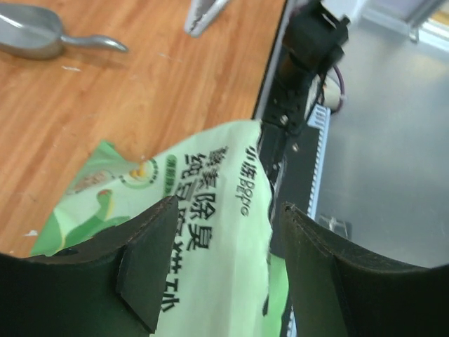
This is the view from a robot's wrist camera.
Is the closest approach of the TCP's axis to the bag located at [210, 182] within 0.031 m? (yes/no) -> No.
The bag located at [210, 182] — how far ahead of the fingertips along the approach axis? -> 0.063 m along the approach axis.
